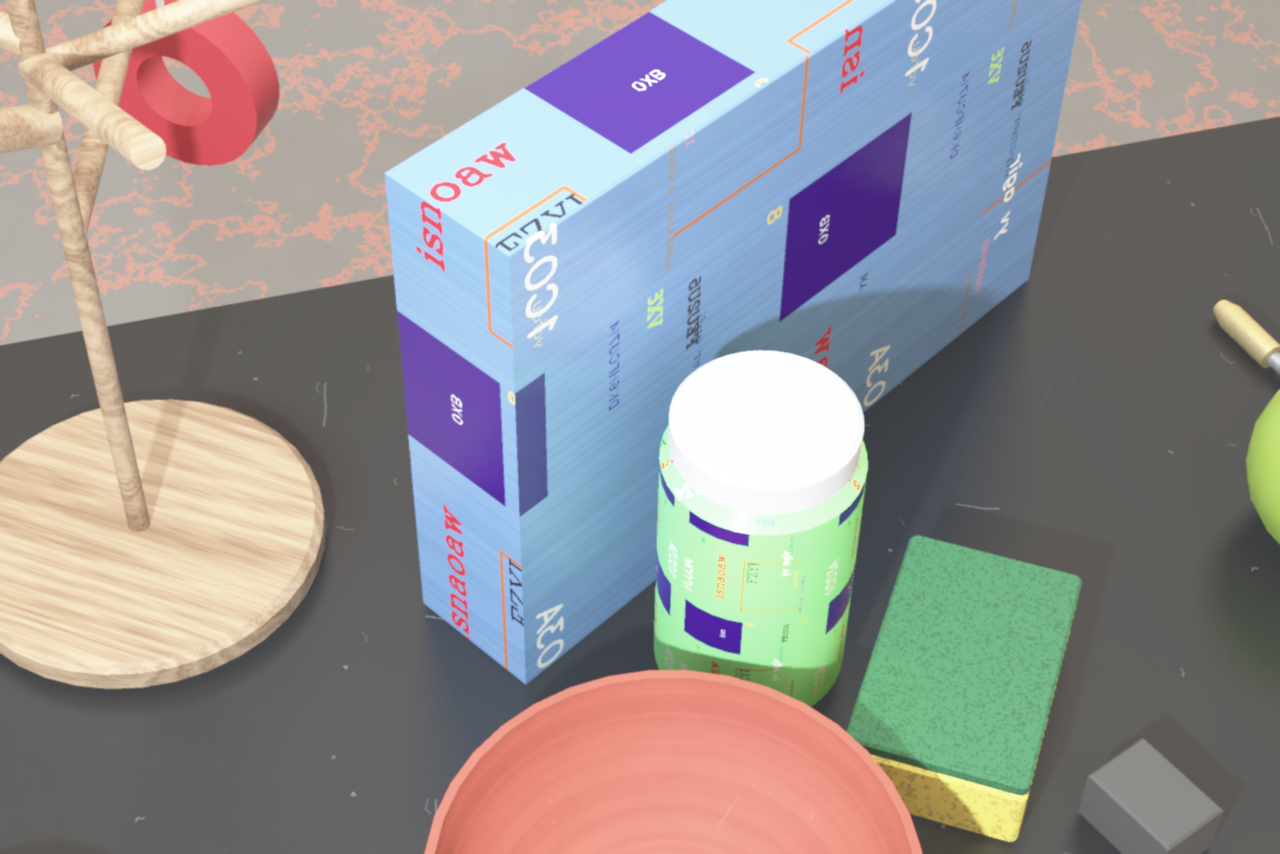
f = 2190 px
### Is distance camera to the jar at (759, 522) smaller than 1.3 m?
yes

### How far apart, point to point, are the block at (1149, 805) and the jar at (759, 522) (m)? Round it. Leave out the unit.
0.16

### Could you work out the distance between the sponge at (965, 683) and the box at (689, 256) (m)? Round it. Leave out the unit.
0.17

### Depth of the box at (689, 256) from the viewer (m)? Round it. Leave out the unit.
0.71

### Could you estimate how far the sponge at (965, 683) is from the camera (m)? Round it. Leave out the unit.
0.74

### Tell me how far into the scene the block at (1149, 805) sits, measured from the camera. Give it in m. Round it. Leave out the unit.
0.72

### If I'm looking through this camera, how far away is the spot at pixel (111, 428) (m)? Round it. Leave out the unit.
0.77

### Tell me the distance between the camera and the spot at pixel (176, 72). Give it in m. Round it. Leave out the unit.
2.35

